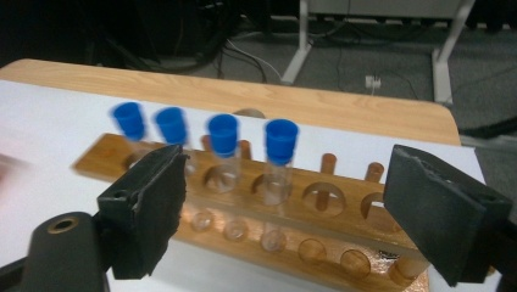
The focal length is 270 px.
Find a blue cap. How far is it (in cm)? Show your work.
Pixel: (281, 128)
Opposite edges: (282, 119), (282, 164)
Size in pixels = 164 - 119 = 45 px
Actual size ~ 2.2 cm
Distance = focal length * actual size / size in pixels = 270 * 2.2 / 45 = 13.2 cm
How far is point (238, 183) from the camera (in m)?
0.155
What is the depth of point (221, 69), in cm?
162.6
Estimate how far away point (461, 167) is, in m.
0.249
